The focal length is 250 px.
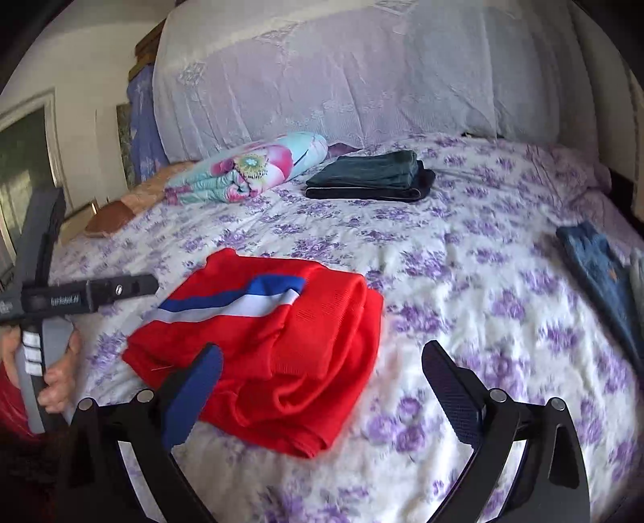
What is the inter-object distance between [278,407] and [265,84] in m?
1.016

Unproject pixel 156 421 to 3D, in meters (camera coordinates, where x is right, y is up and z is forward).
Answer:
(-0.052, -0.046, 0.054)

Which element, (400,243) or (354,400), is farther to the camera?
(400,243)

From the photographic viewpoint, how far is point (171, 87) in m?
0.765

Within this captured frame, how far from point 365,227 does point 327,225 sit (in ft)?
0.231

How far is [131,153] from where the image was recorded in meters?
1.207

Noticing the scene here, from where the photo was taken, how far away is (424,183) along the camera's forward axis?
19.62 inches

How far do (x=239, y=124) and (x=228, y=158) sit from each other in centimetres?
46.5

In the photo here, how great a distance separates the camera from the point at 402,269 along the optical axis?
0.904 feet

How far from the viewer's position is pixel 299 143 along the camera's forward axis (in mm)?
694

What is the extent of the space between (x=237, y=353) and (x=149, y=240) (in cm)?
47.8

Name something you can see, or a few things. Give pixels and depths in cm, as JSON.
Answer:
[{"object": "puffy flowered quilt", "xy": [250, 169], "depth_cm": 53.7}, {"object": "crinkled floral bedsheet", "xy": [463, 301], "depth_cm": 22.1}, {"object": "red knit pants", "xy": [282, 354], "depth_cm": 14.9}]

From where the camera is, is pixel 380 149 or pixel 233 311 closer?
pixel 233 311

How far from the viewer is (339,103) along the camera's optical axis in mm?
709

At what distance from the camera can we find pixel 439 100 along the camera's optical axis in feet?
1.780

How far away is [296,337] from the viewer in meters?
0.154

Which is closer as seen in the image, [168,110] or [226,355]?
[226,355]

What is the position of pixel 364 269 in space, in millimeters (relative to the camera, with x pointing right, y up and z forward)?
(47, 6, 282)
